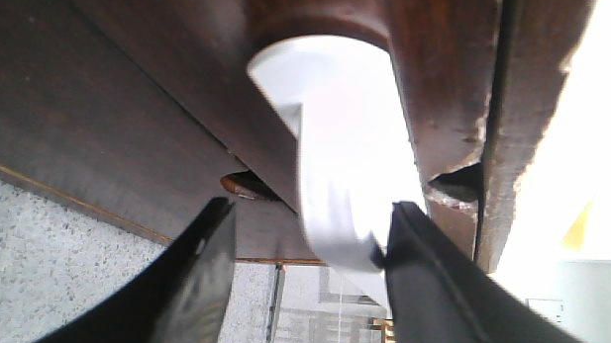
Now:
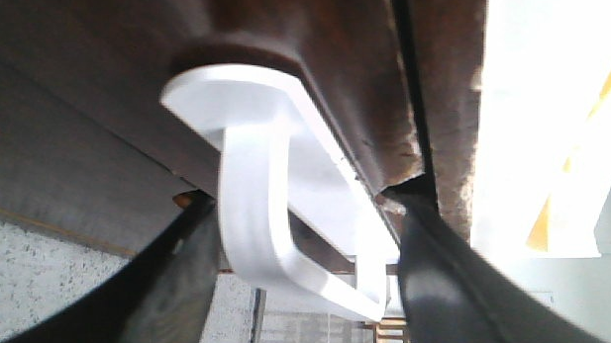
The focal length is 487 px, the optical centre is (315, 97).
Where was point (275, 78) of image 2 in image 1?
[365, 52]
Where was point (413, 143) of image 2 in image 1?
[481, 128]
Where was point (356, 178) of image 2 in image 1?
[415, 163]
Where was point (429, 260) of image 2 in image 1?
on the gripper
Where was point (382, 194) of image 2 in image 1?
[429, 183]
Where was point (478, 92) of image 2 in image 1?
[566, 74]
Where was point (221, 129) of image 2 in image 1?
[298, 105]
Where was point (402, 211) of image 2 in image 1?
[447, 201]
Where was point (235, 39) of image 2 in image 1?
[333, 10]
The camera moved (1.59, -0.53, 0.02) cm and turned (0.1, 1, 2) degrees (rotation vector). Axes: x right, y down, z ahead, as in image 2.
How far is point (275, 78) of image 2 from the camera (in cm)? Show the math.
Match in image 1: (365, 52)
Lens distortion: small
With the camera's turn undone = (365, 52) rotated by (-0.1, -1, -2) degrees = (355, 51)
Shift in x = 355 - 275 = 80 px
Pixels from centre = 355 - 315 = 40 px
Depth = (focal length * move right - pixels from centre * move ahead) / shift = (487 * 1.59 - 40 * 0.02) / 80 = (774.33 - 0.8) / 80 = 773.53 / 80 = 9.7 cm
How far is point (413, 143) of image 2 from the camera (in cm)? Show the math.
Match in image 1: (481, 128)
Lens distortion: small
With the camera's turn undone = (481, 128) rotated by (-0.1, -1, -2) degrees = (473, 123)
Shift in x = 473 - 413 = 60 px
Pixels from centre = 473 - 315 = 158 px
Depth = (focal length * move right - pixels from centre * move ahead) / shift = (487 * 1.59 - 158 * 0.02) / 60 = (774.33 - 3.16) / 60 = 771.17 / 60 = 12.9 cm
